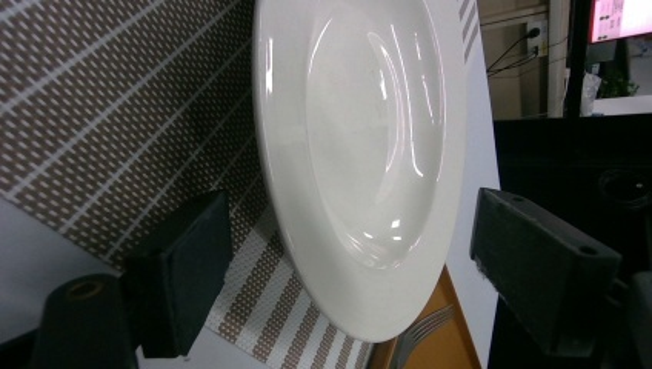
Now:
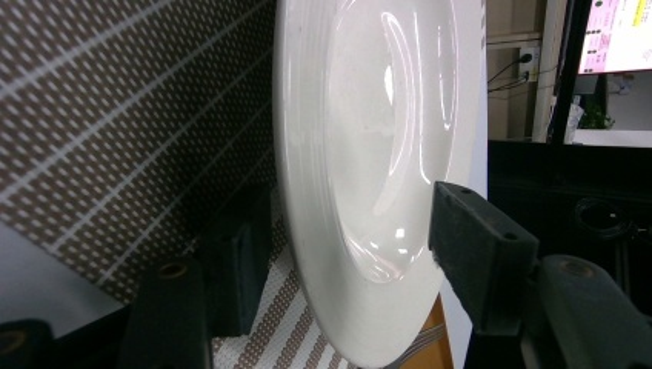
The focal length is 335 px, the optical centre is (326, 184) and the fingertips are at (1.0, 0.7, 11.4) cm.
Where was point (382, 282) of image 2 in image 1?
[378, 268]
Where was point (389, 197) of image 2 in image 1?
[384, 191]
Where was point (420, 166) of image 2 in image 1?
[413, 160]
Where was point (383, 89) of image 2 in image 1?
[377, 88]
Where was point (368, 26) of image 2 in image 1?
[350, 36]
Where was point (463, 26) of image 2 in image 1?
[441, 27]
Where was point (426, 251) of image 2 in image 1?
[426, 241]
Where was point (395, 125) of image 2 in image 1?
[388, 123]
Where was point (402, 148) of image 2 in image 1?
[395, 144]
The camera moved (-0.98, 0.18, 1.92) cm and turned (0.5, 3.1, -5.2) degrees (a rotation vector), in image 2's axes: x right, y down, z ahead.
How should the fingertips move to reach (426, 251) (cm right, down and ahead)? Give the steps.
Match in image 1: (426, 241)
Lens distortion: small
Without the rotation = (426, 241) rotated by (-0.5, -3.1, 5.2) degrees = (401, 251)
Shift in x = 401 - 426 = -25 px
Pixels from centre = 401 - 326 = 75 px
Depth = (focal length × move right - pixels from centre × move ahead) / shift = (335 × (-0.98) - 75 × 1.92) / (-25) = (-328.3 - 144) / (-25) = -472.3 / (-25) = 18.9 cm
Right of the camera = (x - centre x) × depth / focal length = (426 - 326) × 18.9 / 335 = 5.6 cm
Down from the camera = (y - centre y) × depth / focal length = (251 - 184) × 18.9 / 335 = 3.8 cm
From the fingertips = (right, down, depth) - fingertips = (5.6, 3.8, 18.9) - (1.0, 0.7, 11.4) = (4.6, 3.1, 7.5) cm
If I closed now, would that point be between the fingertips? no
